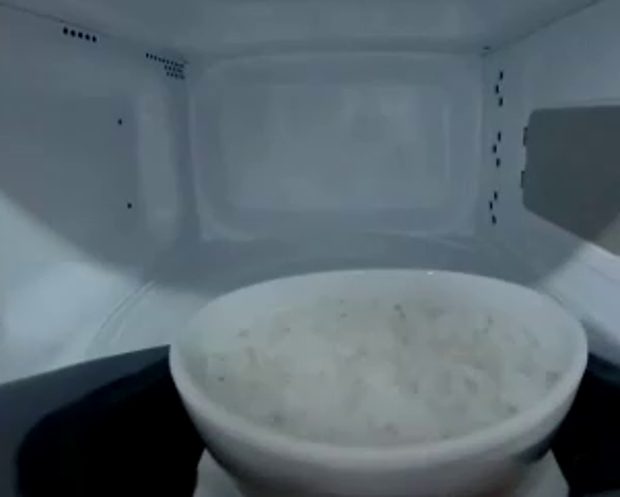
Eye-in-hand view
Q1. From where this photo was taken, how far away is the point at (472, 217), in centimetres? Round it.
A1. It's about 29 centimetres away.

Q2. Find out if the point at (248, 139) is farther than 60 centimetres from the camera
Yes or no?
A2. No.

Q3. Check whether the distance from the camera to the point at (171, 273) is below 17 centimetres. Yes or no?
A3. No.

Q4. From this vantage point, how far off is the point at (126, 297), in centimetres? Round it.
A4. The point at (126, 297) sits about 21 centimetres away.

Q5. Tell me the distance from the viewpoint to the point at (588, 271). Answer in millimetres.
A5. Roughly 128 millimetres.

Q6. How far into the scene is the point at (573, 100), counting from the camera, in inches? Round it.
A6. 5 inches or so.

